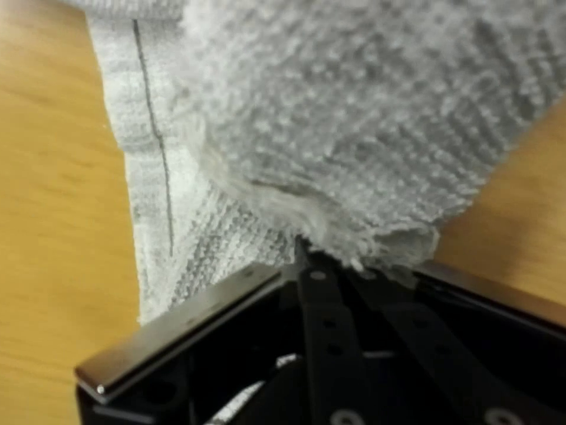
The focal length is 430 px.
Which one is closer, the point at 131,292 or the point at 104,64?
the point at 104,64

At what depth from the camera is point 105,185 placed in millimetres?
160

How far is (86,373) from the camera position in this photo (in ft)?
0.263

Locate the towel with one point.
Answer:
(351, 106)

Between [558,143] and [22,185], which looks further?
[558,143]

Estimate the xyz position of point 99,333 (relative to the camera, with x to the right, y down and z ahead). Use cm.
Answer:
(-8.3, 5.4, 18.8)

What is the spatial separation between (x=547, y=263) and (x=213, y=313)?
0.554 feet

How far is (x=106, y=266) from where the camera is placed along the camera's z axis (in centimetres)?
17.4

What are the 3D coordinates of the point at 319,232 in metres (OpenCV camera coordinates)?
(0.011, 0.006, 0.131)

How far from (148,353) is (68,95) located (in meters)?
0.102

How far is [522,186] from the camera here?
186 mm

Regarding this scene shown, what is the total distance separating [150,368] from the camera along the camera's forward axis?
3.45 inches

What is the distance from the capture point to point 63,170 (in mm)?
155

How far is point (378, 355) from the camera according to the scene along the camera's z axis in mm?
98

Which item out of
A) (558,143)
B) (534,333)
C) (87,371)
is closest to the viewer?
(87,371)

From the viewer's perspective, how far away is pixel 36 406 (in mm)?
202

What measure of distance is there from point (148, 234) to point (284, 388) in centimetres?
9.1
